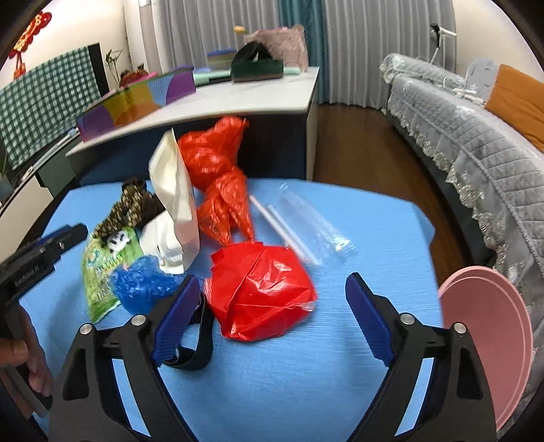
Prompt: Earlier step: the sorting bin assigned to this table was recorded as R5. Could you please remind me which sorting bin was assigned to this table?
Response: Bin R5

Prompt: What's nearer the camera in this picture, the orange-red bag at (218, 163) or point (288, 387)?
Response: That would be point (288, 387).

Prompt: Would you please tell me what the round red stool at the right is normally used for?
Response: Sitting on

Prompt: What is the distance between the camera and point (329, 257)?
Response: The camera is 180 millimeters from point (329, 257).

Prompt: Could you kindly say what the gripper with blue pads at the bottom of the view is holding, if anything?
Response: Nothing, its jaws are open

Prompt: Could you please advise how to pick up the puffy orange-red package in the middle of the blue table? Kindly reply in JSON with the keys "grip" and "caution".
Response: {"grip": "close the jaws gently around its sides", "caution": "avoid squeezing hard, as the thin covering may tear"}

